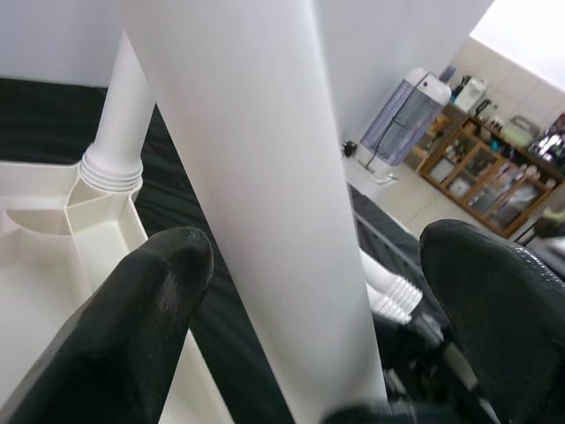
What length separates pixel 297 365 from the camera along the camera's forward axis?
96 mm

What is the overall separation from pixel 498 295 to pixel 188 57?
78mm

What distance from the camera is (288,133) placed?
0.08 m

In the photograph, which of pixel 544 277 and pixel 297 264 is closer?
pixel 544 277

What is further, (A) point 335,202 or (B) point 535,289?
(A) point 335,202

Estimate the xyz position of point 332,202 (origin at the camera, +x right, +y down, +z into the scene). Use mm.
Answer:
(12, -2, 86)

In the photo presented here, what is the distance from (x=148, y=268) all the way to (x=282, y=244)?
3.0 cm

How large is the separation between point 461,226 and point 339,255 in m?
0.03

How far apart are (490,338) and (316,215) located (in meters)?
0.04

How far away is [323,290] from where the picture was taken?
0.294 feet

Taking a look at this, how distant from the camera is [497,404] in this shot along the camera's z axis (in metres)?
0.07

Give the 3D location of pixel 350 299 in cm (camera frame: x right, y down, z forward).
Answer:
(1.7, 2.4, 9.3)

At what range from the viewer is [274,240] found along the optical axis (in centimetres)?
8.3

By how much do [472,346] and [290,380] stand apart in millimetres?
50

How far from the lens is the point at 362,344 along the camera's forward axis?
0.10m

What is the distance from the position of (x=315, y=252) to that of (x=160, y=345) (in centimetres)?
4.0

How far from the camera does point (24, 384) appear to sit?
56mm

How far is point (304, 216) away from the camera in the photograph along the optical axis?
0.08 meters

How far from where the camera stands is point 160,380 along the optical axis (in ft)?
0.23

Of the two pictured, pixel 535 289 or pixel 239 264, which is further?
pixel 239 264

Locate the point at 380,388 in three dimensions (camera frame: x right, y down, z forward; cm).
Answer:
(3.1, 5.9, 11.4)
